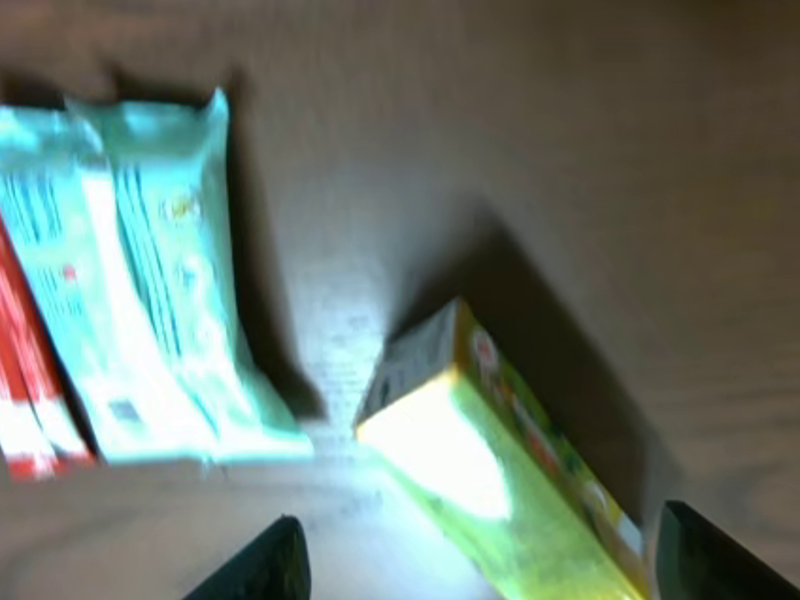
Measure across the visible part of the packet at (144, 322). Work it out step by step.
Real size ≈ 12.1 cm
Edge pixels: (91, 106), (177, 456)
Size in the image = √((177 - 91)² + (456 - 106)²) = 360 px
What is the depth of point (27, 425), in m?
0.232
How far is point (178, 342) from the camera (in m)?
0.193
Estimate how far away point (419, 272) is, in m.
0.214
